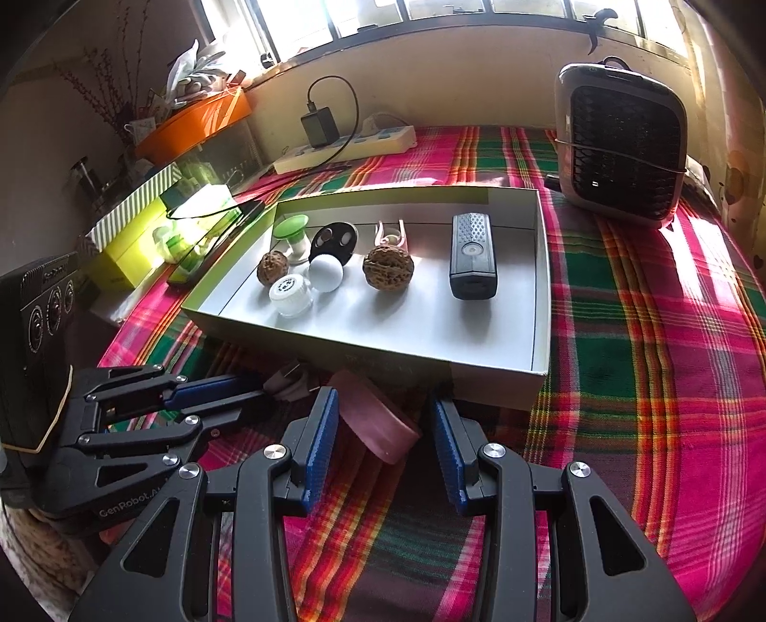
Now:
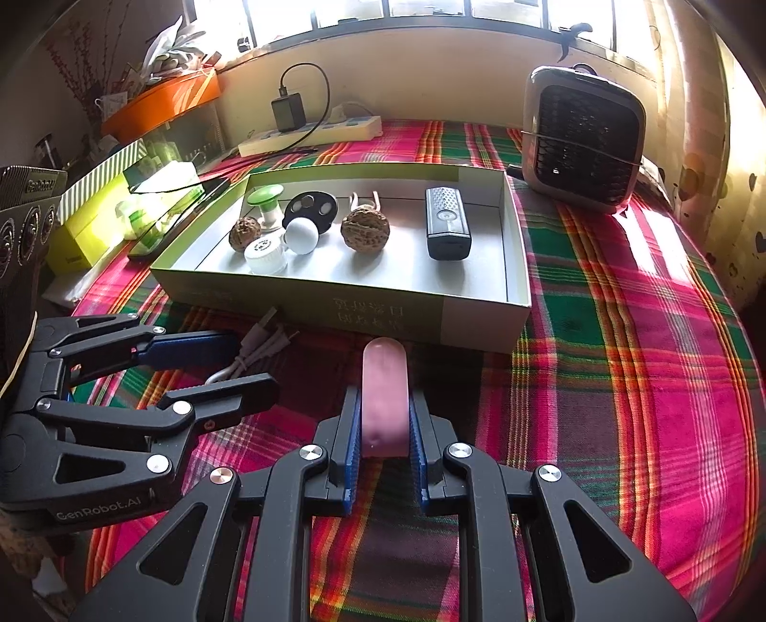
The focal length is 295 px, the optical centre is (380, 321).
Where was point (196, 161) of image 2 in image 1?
[232, 181]
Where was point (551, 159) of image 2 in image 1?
[589, 170]
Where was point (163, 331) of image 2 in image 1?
[185, 380]
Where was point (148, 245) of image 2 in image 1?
[188, 268]
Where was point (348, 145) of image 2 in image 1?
[382, 159]
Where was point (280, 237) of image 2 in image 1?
[305, 273]
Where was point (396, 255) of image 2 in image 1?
[421, 292]
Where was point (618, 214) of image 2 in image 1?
[664, 228]
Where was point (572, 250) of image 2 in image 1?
[612, 278]
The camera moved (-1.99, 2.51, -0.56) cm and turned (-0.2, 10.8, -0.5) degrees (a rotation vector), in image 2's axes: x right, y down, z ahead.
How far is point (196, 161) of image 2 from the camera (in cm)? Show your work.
Same point in image 1: (232, 181)
Lens distortion: too large to triangulate
Depth by eye ≈ 44.9 cm
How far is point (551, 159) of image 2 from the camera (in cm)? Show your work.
Same point in image 1: (589, 170)
Lens distortion: too large to triangulate
Depth by eye ≈ 19.9 cm
